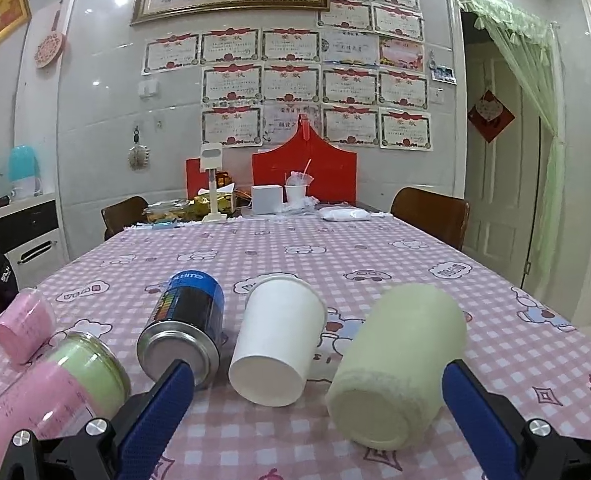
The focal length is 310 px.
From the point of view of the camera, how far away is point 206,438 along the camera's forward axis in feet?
0.553

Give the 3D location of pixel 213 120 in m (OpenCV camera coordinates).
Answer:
(-0.365, -0.536, 1.288)

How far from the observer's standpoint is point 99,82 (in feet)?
3.821

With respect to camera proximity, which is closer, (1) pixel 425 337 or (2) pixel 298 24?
(1) pixel 425 337

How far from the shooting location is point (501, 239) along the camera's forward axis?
1955 millimetres

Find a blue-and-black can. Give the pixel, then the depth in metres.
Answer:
[187,325], 0.203 metres

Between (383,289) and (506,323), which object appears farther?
(383,289)

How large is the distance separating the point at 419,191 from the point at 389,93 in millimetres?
604

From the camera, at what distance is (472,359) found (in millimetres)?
236

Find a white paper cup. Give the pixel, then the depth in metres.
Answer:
[276, 340], 0.197 metres

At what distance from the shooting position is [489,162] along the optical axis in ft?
6.402

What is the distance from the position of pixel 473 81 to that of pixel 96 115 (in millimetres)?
2479

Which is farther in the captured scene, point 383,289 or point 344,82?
point 344,82

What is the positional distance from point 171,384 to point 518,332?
1.119ft

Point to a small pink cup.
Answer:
[23, 325]

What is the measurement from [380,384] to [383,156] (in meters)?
1.392

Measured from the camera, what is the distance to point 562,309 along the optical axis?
151.5 centimetres

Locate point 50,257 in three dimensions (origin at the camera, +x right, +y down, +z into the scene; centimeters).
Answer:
(-120.8, 4.3, 118.5)

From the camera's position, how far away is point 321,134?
1347mm

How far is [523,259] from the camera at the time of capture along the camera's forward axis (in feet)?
5.903

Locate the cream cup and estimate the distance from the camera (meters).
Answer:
[394,365], 0.146 meters
